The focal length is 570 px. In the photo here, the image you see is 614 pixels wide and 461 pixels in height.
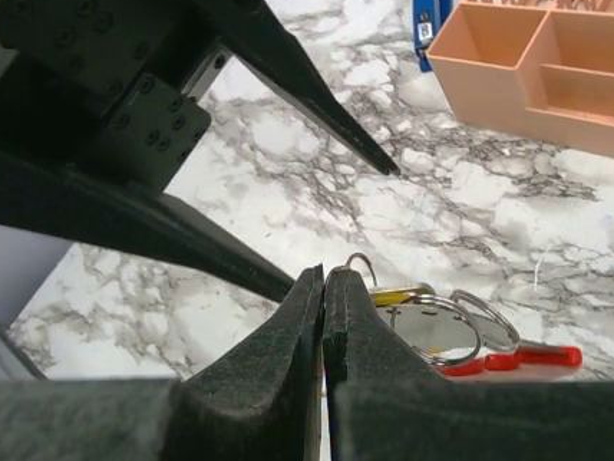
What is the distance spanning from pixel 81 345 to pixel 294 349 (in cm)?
59.2

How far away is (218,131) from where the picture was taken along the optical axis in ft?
2.28

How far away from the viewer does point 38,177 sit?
15.7 cm

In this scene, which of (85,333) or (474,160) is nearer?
(474,160)

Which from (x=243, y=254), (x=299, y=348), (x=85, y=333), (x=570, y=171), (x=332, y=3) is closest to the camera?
(x=299, y=348)

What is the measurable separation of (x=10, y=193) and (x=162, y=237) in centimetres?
4.3

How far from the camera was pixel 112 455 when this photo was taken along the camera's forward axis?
0.03 meters

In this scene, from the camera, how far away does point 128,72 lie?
17.8cm

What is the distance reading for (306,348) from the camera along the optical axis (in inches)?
3.68

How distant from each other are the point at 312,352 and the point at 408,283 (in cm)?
38.0

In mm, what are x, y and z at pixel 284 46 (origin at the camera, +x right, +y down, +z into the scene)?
(-7, -56, 172)

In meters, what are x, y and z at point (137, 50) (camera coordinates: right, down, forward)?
(-0.052, -0.055, 0.175)

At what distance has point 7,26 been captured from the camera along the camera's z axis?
0.475 feet

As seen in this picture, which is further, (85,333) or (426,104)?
(85,333)

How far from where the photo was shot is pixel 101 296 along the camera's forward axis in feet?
2.13

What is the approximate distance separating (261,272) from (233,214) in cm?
42.1

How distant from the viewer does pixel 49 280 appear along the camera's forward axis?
711 mm

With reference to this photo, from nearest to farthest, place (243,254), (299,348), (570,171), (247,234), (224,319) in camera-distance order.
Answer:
(299,348) → (243,254) → (570,171) → (224,319) → (247,234)

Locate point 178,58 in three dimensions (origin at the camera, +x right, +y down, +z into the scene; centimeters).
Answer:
(-4.4, -5.9, 19.6)

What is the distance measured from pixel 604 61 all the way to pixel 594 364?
0.766 ft

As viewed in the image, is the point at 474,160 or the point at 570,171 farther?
the point at 474,160

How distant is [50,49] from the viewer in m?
0.16

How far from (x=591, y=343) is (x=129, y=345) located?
43.2 centimetres
